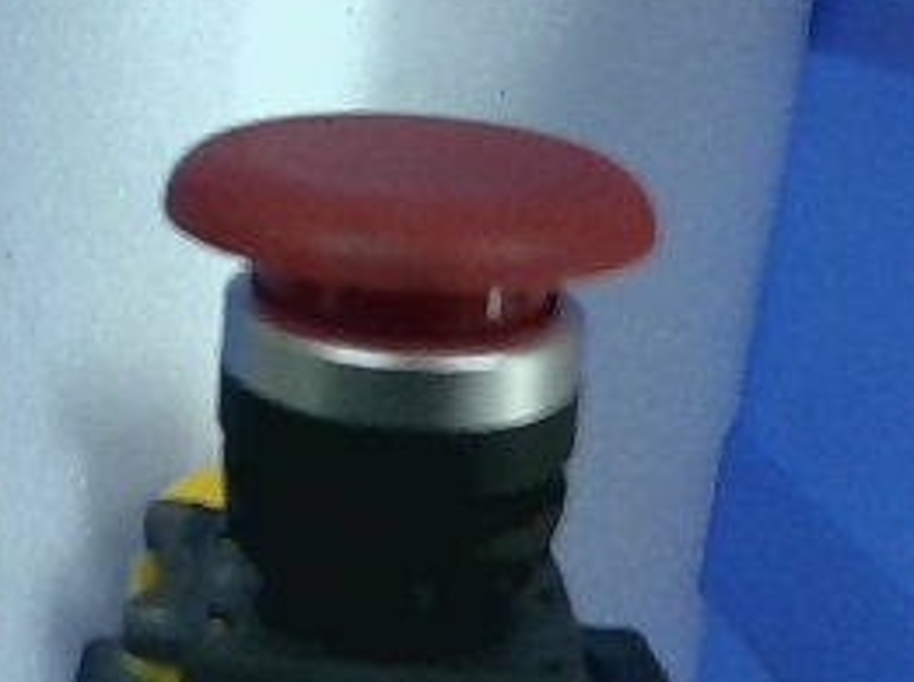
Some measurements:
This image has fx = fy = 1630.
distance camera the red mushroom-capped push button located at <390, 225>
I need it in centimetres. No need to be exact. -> 13 centimetres, roughly.
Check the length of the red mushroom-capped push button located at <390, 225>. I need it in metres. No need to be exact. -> close to 0.04 metres
